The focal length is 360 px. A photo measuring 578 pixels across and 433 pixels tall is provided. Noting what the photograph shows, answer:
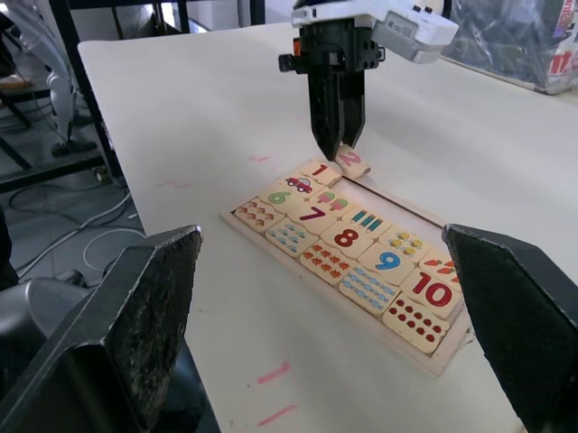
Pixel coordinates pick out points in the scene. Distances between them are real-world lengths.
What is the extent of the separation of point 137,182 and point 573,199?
407 millimetres

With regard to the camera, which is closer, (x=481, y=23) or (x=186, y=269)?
(x=186, y=269)

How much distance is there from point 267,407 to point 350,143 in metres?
0.239

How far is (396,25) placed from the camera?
0.226 metres

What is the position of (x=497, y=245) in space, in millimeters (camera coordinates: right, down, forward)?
(45, 7, 76)

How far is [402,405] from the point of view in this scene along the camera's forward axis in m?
0.187

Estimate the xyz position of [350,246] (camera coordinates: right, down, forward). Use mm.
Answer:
(48, 24, 271)

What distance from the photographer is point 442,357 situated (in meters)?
0.206

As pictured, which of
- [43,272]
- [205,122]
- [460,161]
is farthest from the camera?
[43,272]

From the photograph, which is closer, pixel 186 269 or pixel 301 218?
pixel 186 269

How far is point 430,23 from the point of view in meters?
0.213

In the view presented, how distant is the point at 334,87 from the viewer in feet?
0.902

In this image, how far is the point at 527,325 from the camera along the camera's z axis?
0.066m

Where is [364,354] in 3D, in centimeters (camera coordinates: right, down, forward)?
(4.6, 8.3, 20.9)

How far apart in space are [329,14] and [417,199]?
6.75 inches

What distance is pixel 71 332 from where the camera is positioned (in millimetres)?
56

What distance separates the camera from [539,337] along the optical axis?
0.063 meters

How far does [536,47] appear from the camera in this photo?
493mm

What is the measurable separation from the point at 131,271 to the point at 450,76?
61.8cm

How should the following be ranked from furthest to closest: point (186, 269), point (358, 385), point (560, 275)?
point (358, 385), point (186, 269), point (560, 275)

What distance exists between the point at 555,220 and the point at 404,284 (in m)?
0.165

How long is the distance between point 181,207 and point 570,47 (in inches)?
21.57
